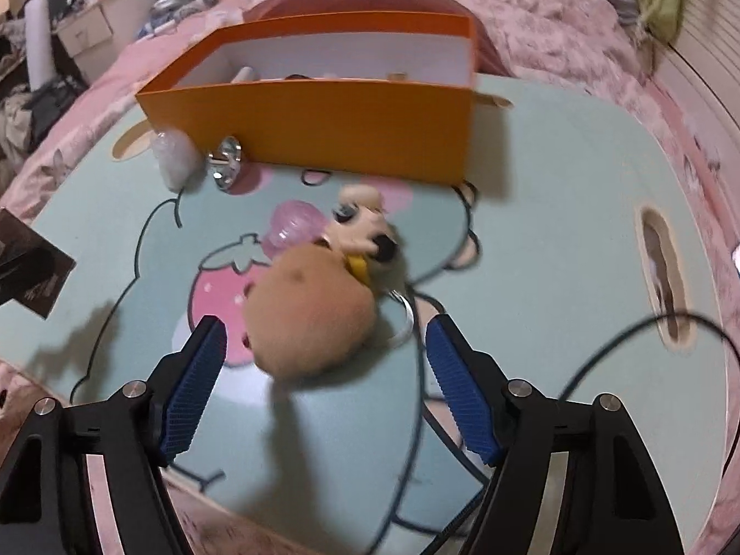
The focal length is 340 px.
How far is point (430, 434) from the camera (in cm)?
11.3
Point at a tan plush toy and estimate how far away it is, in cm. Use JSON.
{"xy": [308, 314], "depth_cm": 12.1}
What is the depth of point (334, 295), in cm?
12.6
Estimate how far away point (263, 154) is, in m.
0.23
